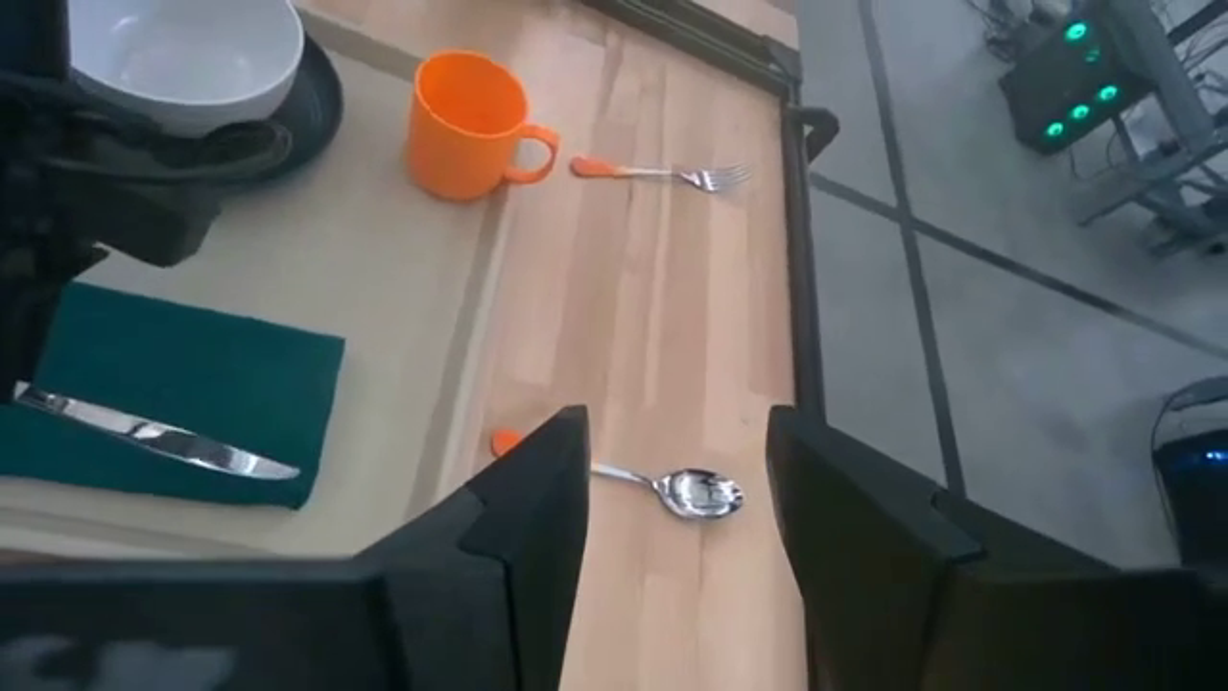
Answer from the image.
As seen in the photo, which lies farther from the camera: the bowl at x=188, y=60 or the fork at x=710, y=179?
fork
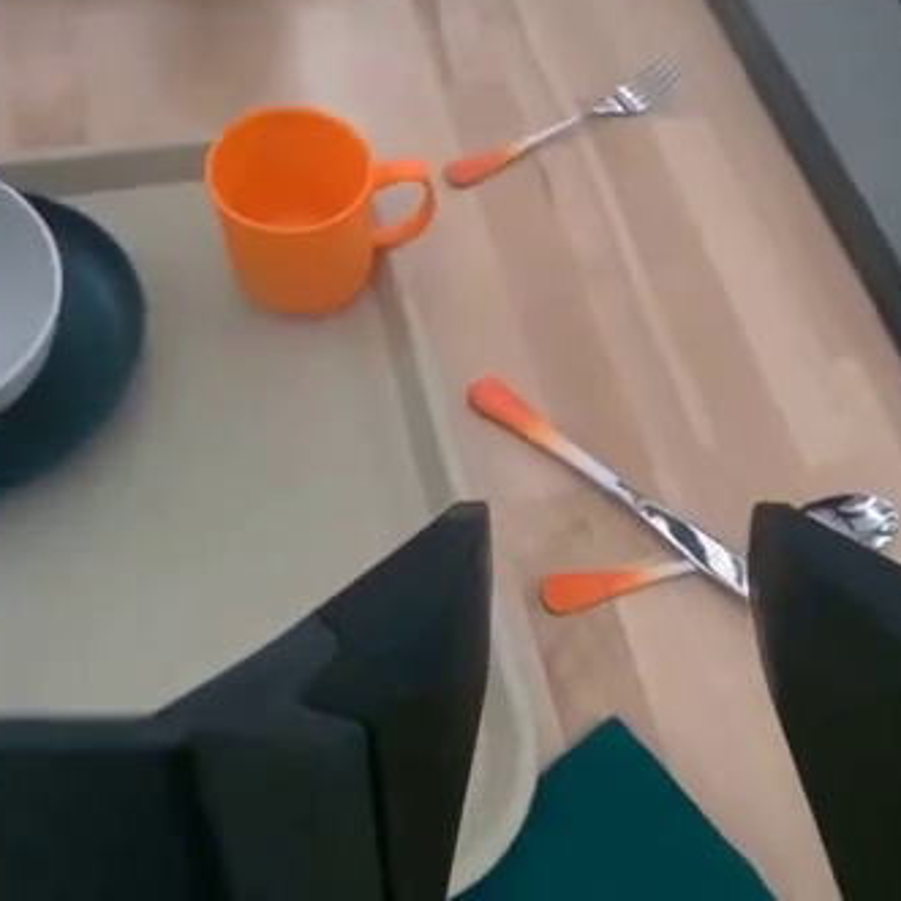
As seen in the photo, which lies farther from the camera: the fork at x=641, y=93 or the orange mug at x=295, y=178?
fork
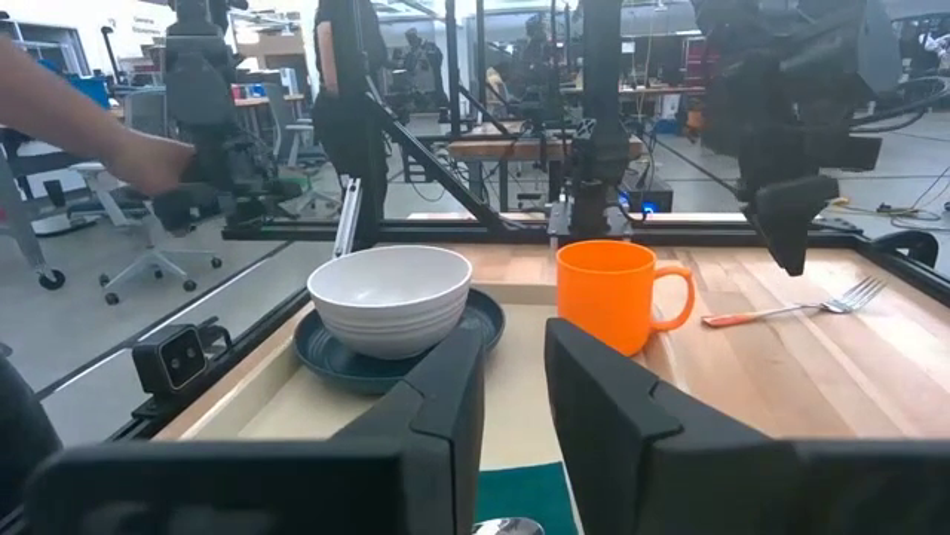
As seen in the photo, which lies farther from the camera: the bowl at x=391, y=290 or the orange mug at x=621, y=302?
bowl
